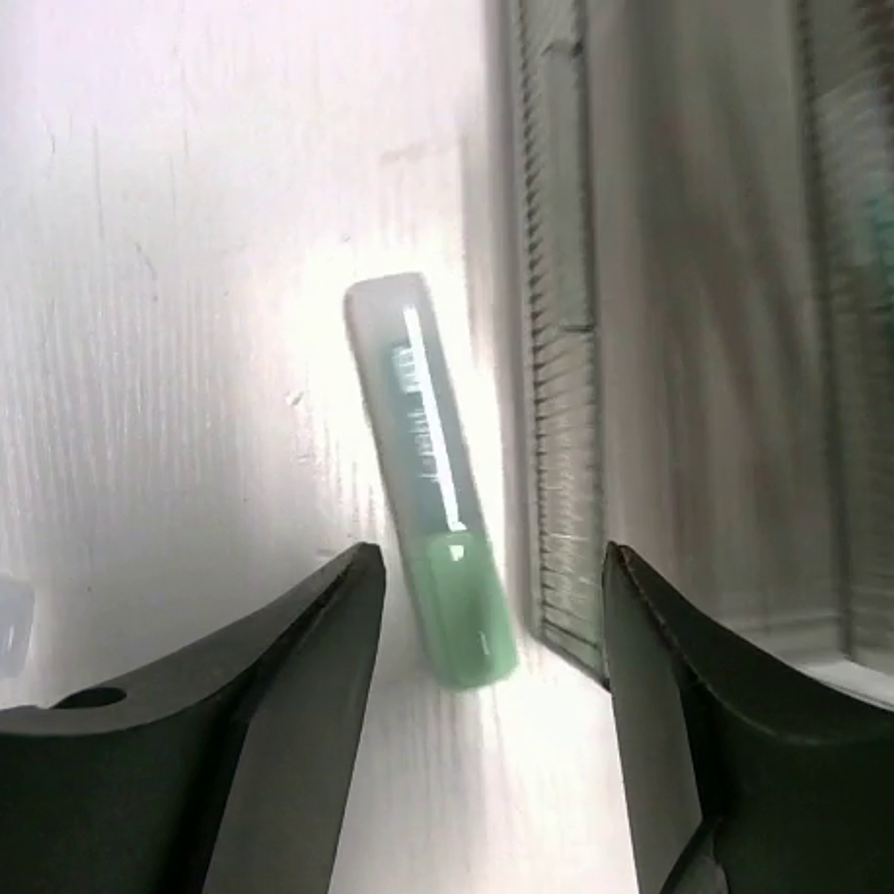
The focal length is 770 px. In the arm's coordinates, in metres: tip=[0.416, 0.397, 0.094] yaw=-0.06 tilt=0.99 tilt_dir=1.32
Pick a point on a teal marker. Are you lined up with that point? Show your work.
Teal marker: at (404, 378)
Spot straight below the gripper: (428, 555)
Gap right in the picture ≈ -0.008 m
Gap up in the picture ≈ 0.052 m
Picture right, in the arm's axes = (cos(yaw), sin(yaw)) = (cos(-0.06), sin(-0.06)) = (0.998, -0.060)
Picture up, in the arm's axes = (-sin(yaw), cos(yaw)) = (0.060, 0.998)
Move = gap right * picture right + gap up * picture up = -0.008 * (0.998, -0.060) + 0.052 * (0.060, 0.998) = (-0.005, 0.052) m
Goal = tip + move = (0.416, 0.397) + (-0.005, 0.052) = (0.411, 0.449) m
Distance to move = sqrt((-0.005)^2 + 0.052^2) = 0.052 m
Lined up (within 0.02 m)? 0.052 >= 0.02, so no
